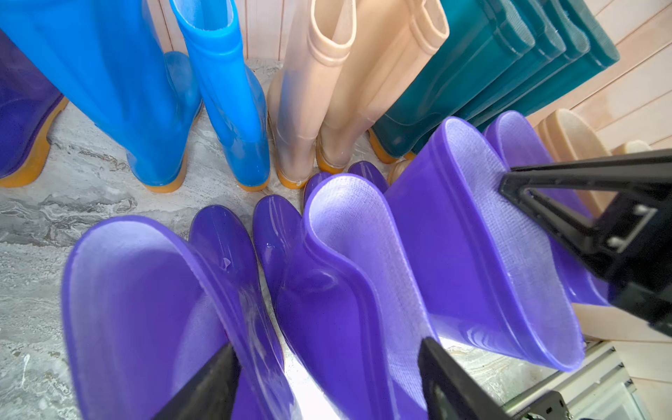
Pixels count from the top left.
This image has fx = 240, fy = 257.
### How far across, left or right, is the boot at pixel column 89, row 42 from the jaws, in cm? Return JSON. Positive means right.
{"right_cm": -16.7}

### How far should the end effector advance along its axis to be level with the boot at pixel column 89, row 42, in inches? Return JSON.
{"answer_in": 5.3}

